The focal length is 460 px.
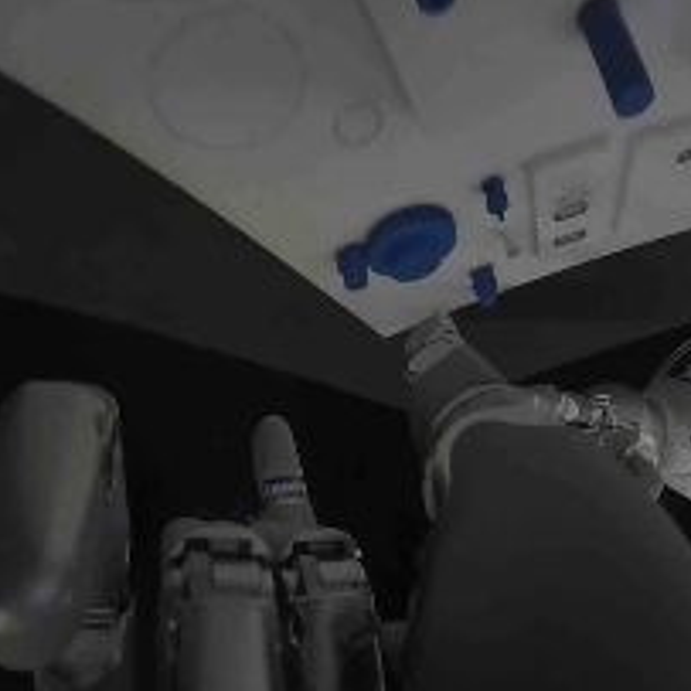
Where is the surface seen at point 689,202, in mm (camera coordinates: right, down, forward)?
(258, -103, 291)

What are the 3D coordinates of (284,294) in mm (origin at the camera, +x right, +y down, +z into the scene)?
(-46, -31, 349)

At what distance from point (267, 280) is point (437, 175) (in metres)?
0.135

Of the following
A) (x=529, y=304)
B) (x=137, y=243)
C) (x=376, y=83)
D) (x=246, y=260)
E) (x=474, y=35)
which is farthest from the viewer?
(x=529, y=304)

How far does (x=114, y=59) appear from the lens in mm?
153

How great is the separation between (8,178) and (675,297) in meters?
0.670

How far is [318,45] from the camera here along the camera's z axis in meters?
0.173

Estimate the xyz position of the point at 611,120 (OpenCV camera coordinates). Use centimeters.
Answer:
(14.5, -11.0, 22.8)

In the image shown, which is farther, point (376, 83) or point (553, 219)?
point (553, 219)

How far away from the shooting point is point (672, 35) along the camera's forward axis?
0.173 meters

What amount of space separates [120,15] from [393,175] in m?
0.153

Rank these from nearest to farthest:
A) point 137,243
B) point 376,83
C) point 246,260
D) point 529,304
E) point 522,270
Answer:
point 376,83
point 137,243
point 246,260
point 522,270
point 529,304

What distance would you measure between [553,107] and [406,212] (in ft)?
0.324

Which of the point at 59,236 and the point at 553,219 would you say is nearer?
the point at 59,236

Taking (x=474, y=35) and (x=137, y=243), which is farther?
(x=137, y=243)

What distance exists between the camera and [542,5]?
5.91 inches

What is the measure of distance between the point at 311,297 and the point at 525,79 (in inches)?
8.62

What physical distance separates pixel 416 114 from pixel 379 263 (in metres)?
0.108

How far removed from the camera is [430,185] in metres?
0.265

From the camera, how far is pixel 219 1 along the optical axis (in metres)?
0.147

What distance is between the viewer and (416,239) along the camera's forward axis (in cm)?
28.6

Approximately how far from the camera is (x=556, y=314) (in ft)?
1.649

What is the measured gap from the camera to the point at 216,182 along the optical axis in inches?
8.86
